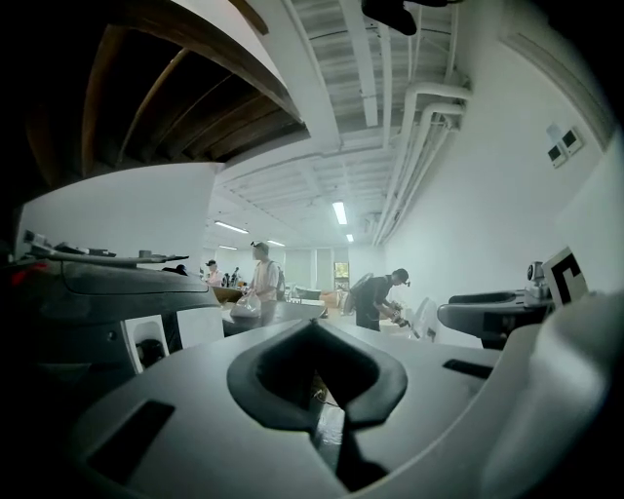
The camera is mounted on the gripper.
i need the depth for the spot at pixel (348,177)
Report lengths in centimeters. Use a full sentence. The z-distance from the camera to the spot at pixel (348,177) is 234.1 cm.
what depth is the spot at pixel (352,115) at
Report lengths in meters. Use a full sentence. Seen from the camera, the spot at pixel (352,115) lies at a depth of 1.214 m.
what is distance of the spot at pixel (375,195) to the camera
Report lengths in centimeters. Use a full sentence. The spot at pixel (375,195) sits 286.9 cm from the camera.
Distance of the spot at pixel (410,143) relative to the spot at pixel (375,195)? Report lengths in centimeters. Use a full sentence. The 3D distance between the spot at pixel (375,195) and the spot at pixel (410,143) comes to 168.7 cm.
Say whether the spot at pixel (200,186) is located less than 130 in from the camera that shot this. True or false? True
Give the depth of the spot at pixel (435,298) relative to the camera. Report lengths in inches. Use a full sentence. The distance from the camera to the spot at pixel (435,298) is 63.9 in.
